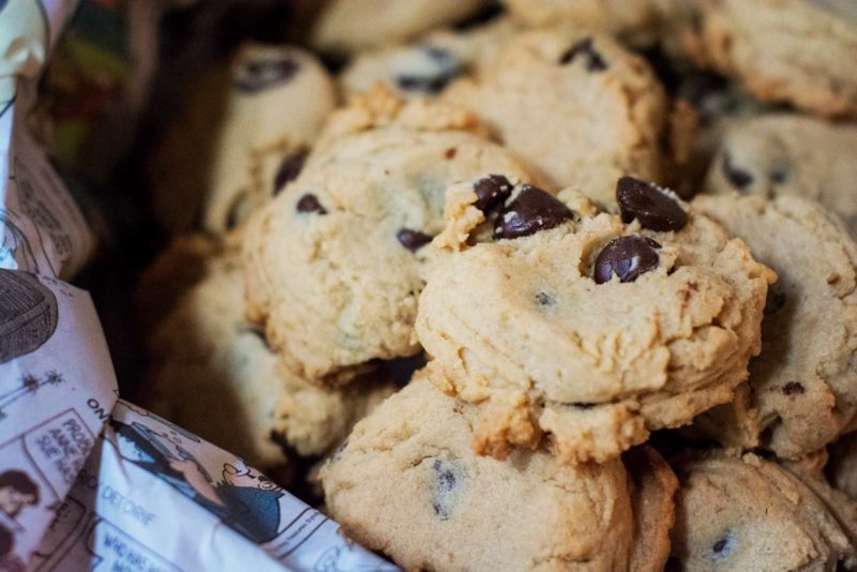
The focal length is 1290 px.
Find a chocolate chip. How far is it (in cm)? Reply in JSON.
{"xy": [530, 214], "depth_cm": 22.3}
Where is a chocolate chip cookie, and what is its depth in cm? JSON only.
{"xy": [587, 316], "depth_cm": 20.5}
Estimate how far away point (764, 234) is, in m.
0.24
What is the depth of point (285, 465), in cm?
25.3
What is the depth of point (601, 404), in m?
0.20
